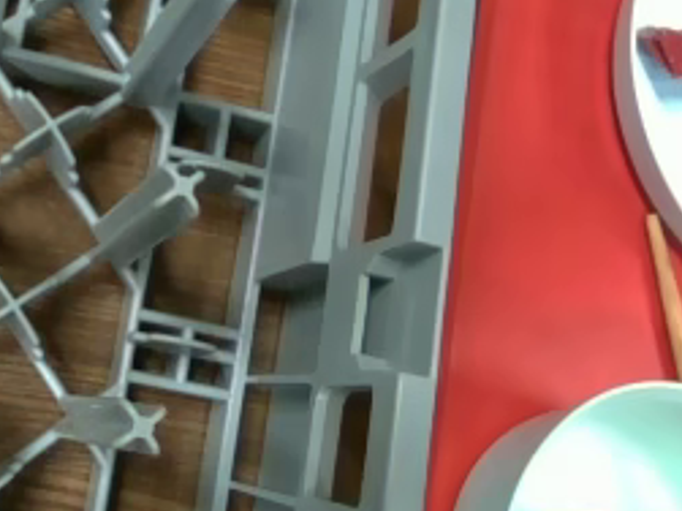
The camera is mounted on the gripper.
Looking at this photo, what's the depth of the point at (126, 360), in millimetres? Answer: About 253 millimetres.
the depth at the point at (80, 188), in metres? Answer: About 0.266 metres.
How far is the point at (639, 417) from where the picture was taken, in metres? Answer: About 0.316 metres.
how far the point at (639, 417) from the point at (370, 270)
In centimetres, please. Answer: About 13.8 centimetres.
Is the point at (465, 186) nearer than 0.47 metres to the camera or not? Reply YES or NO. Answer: YES.
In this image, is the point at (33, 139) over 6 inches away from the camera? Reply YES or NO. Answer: YES.
